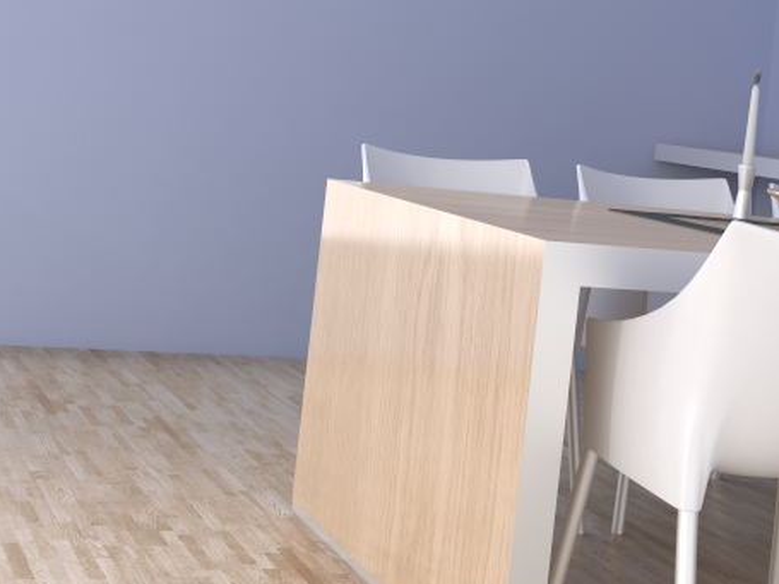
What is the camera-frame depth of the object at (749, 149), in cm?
350.4
